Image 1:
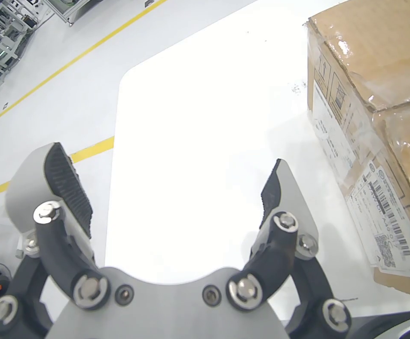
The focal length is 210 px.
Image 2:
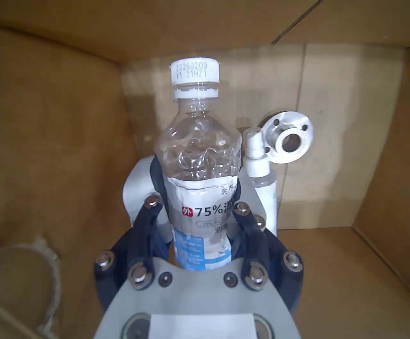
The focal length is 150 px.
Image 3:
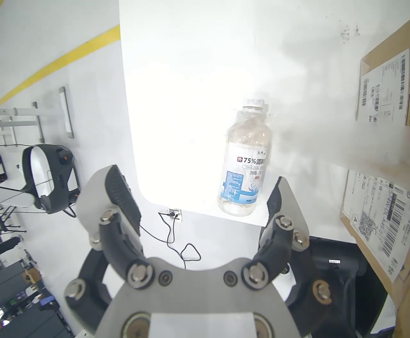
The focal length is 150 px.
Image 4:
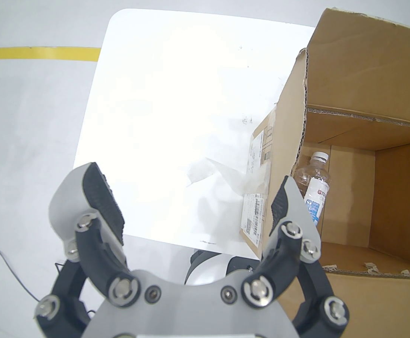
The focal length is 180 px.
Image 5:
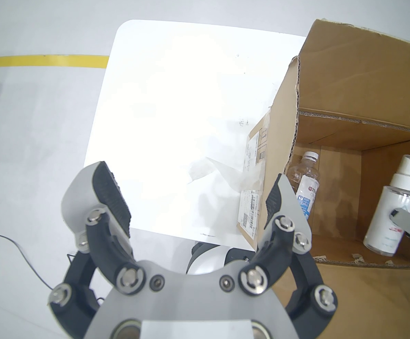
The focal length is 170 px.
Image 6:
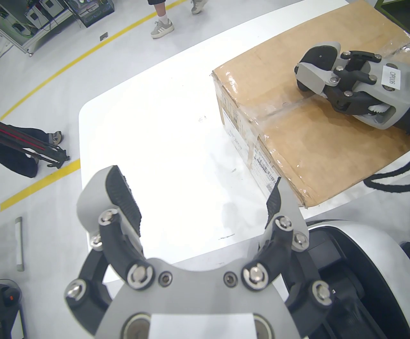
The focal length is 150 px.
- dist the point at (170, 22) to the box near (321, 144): 1.89 meters
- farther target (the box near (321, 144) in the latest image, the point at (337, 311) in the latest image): The point at (337, 311) in the latest image
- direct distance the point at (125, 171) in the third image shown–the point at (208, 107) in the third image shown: 1.19 meters
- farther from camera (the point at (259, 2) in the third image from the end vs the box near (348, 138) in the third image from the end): The point at (259, 2) in the third image from the end
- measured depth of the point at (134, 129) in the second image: 0.17 meters
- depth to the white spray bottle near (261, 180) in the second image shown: 0.15 meters
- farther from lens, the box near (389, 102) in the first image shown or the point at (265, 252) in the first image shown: The box near (389, 102) in the first image shown
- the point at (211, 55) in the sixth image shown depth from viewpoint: 0.46 meters
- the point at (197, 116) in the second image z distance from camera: 0.09 meters
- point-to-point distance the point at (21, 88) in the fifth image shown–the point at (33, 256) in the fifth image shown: 1.24 meters
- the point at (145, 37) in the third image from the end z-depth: 0.45 meters
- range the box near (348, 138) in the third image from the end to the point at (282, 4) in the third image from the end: 1.25 meters
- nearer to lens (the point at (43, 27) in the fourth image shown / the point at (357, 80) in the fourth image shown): The point at (357, 80) in the fourth image shown
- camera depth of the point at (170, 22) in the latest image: 1.38 meters
